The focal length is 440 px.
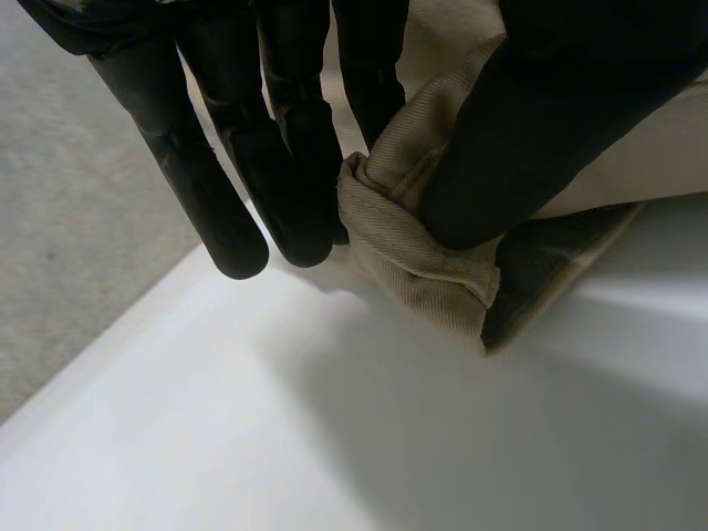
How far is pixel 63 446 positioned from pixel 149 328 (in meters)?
0.118

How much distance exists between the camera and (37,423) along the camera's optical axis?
1.266ft

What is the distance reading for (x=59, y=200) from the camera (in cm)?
48.0

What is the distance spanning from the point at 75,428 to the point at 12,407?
258 mm

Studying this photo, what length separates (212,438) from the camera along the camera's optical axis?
7.41 inches

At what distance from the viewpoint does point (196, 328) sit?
0.999 ft

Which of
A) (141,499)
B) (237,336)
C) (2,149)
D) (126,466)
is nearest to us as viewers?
(141,499)

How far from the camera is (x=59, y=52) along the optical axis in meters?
0.465

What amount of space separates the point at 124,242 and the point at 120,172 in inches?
3.27

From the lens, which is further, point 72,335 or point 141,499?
point 72,335

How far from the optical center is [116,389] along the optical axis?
31.1 cm

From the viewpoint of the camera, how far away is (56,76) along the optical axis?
18.33 inches

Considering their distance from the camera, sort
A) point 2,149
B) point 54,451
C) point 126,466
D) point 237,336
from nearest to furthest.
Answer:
point 126,466 < point 237,336 < point 54,451 < point 2,149

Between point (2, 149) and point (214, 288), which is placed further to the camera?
point (2, 149)

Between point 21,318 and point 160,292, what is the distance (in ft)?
0.518

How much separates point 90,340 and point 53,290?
0.070 meters

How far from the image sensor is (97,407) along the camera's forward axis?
12.11 inches

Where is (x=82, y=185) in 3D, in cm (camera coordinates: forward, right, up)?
(48.8, -30.9, 9.5)

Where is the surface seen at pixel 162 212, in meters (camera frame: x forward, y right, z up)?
(0.533, -0.238, 0.069)

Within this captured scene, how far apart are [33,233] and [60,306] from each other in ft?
0.281

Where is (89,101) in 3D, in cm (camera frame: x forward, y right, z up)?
(48.2, -29.8, 18.8)

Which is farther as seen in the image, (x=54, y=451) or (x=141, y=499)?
(x=54, y=451)

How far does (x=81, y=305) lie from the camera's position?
1.648 feet
